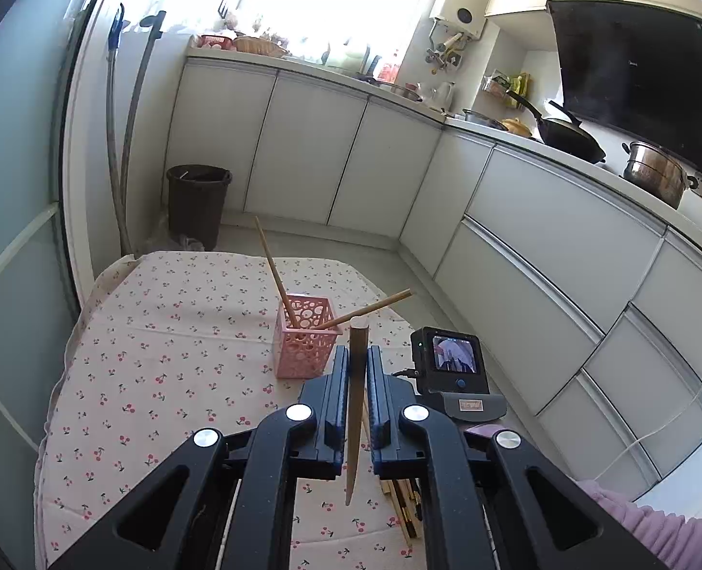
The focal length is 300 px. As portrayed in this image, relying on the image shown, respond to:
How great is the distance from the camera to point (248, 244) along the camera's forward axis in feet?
3.993

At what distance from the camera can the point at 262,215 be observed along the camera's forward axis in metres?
1.304

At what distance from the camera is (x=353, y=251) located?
1.480 meters

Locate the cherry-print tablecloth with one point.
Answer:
(167, 354)

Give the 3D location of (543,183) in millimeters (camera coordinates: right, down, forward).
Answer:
(606, -322, 754)

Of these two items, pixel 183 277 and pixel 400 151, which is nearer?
pixel 183 277

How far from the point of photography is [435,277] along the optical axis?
1258 mm

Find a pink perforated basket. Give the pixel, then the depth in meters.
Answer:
(303, 342), 0.372 meters

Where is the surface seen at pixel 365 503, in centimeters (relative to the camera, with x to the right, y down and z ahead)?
(1.5, 25.3, 27.7)

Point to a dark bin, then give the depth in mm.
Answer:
(198, 204), 912 mm

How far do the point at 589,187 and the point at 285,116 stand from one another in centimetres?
112.3

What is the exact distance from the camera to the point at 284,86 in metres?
0.984

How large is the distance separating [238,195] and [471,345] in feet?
3.884

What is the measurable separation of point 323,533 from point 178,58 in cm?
134.5

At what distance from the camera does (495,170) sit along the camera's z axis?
95.3cm

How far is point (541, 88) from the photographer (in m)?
1.185

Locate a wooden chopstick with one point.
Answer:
(356, 412)

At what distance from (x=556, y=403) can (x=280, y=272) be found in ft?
2.689

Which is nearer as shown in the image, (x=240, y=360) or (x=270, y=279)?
(x=240, y=360)

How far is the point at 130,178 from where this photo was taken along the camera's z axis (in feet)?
2.300

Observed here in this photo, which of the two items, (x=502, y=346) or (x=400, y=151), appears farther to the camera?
(x=400, y=151)
